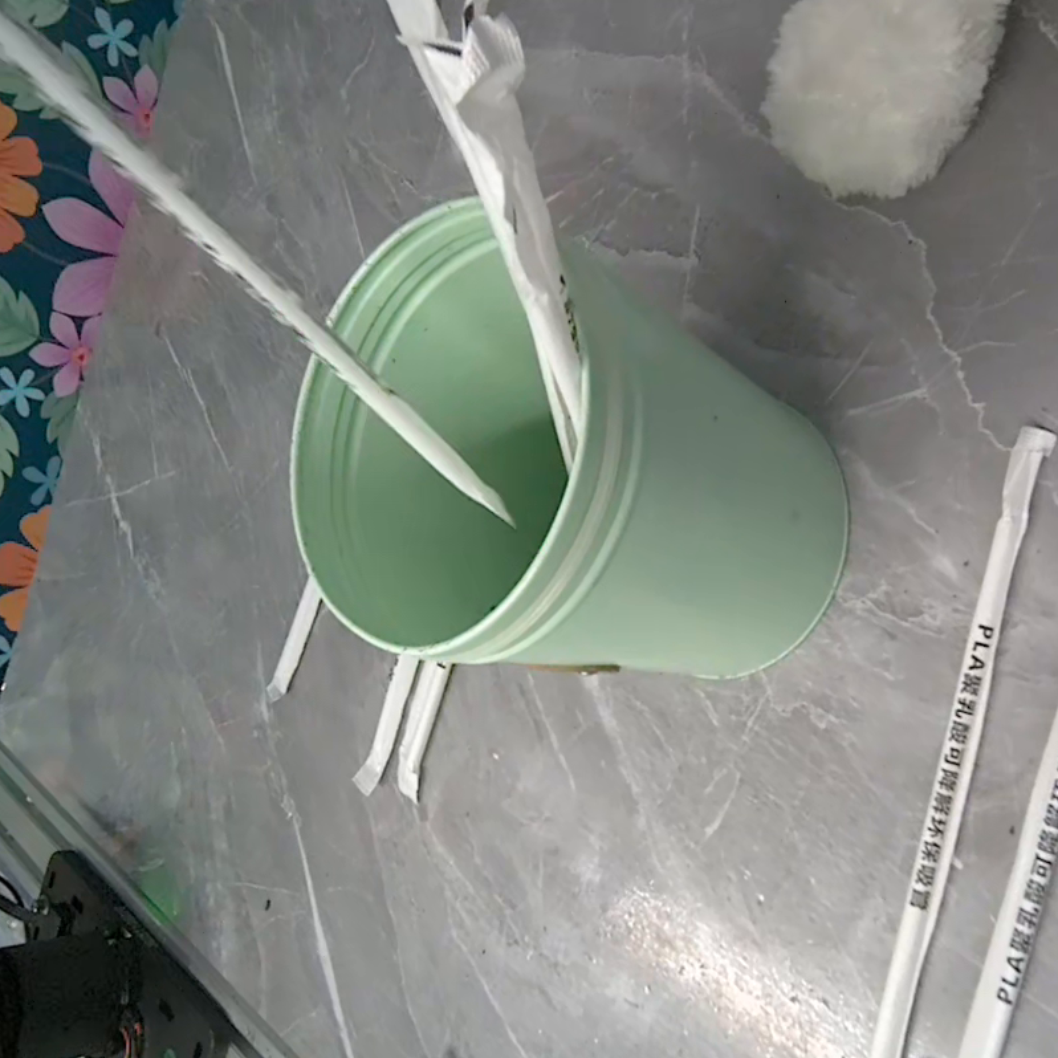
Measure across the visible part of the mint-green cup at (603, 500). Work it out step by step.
Physical span ≈ 18.0 cm
Endpoints: (308, 370), (829, 601)
Span in pixels = √((829 − 308)² + (601 − 370)²) = 570 px
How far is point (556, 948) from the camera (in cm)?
37.2
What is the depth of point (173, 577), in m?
0.550
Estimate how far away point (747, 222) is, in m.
0.358
